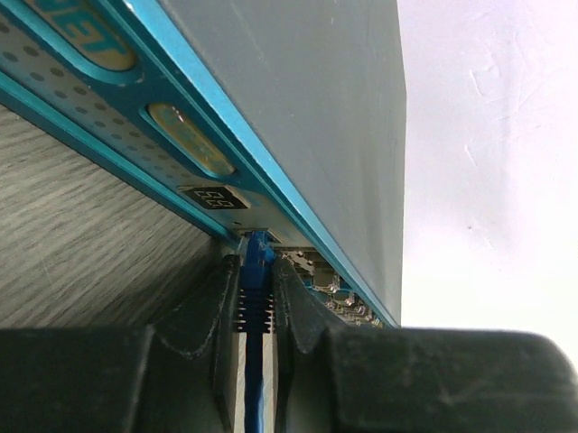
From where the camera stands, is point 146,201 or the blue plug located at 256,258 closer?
point 146,201
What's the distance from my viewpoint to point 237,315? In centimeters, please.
roughly 12.0 centimeters
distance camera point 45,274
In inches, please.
roughly 3.1 inches
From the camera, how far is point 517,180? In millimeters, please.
roughly 586 millimeters
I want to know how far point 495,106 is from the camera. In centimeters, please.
roughly 55.3 centimeters
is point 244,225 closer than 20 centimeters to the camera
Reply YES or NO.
YES
